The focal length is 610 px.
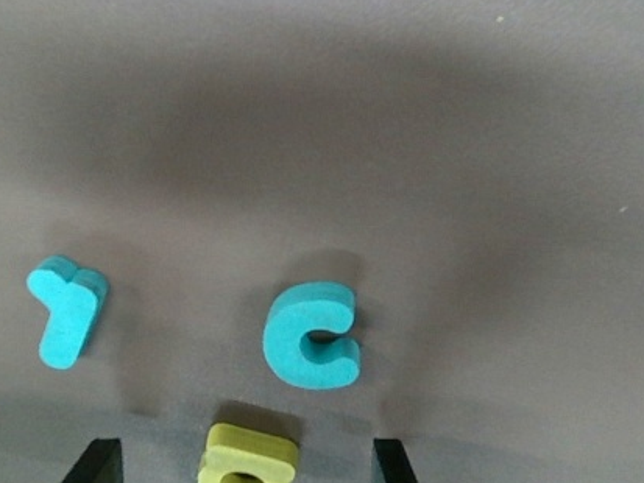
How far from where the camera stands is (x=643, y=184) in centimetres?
12.6

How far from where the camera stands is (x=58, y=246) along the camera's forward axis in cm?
13.4

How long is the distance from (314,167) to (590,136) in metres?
0.055

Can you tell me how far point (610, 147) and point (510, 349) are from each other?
0.050 m

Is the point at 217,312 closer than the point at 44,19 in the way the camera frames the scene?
No

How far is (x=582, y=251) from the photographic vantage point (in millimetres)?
133

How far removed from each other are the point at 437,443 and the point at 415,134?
3.20 inches

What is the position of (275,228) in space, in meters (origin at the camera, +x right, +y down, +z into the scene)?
(-0.010, -0.003, 0.132)

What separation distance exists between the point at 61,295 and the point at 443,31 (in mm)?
98

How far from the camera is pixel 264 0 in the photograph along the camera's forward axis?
11.2 centimetres

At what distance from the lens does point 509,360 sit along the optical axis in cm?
14.5

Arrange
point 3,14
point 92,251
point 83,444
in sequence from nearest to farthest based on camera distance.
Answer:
point 3,14 < point 92,251 < point 83,444

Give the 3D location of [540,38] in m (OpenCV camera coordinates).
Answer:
(0.041, -0.038, 0.114)

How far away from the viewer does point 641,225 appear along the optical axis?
0.130 meters

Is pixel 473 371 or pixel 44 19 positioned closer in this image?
pixel 44 19

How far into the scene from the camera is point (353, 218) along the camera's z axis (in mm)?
130

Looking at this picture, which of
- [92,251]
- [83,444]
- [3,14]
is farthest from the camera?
[83,444]

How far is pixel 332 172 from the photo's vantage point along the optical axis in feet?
0.414

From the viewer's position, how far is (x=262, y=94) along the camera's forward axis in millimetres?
119

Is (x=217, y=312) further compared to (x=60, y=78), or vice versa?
(x=217, y=312)

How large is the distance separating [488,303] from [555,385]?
29 millimetres

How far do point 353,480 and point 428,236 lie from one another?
7.3 cm

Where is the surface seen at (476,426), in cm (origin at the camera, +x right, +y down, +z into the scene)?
(3.8, 4.6, 15.4)
